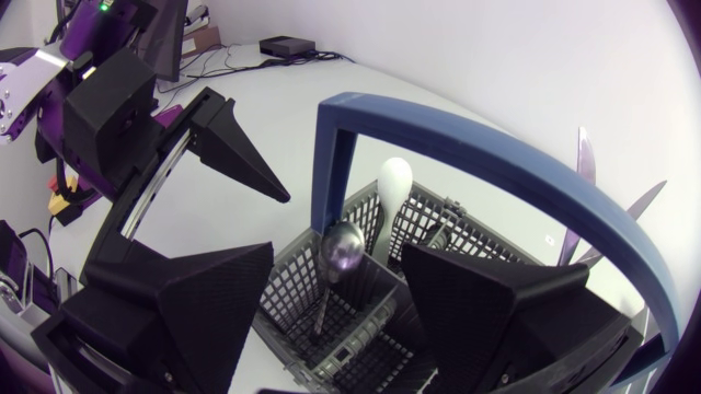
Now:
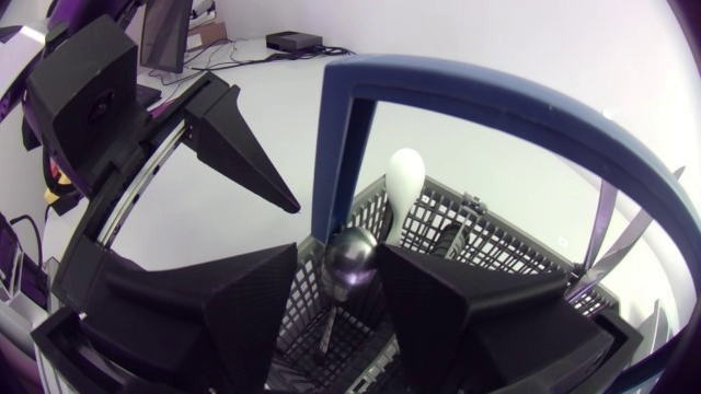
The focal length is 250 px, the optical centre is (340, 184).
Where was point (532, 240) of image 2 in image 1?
[506, 241]
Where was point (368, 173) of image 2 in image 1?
[360, 178]
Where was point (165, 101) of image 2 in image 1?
[164, 109]
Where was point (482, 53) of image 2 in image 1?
[472, 55]
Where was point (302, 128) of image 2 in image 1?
[297, 136]
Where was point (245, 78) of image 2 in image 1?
[240, 85]
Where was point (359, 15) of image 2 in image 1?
[351, 20]
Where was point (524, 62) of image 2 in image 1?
[513, 64]
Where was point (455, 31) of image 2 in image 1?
[445, 34]
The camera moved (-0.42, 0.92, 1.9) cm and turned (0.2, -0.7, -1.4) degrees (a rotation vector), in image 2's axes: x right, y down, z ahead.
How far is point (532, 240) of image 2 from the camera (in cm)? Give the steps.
Same point in image 1: (506, 241)
Lens distortion: too large to triangulate
Depth ≈ 13.0 cm
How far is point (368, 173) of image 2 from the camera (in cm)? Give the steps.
Same point in image 1: (360, 178)
Lens distortion: small
With the camera's turn undone = (360, 178) rotated by (-0.2, 0.7, 1.4) degrees = (363, 179)
Disparity in y = 179 - 173 = 6 px, too small to triangulate
Depth ≈ 33.9 cm
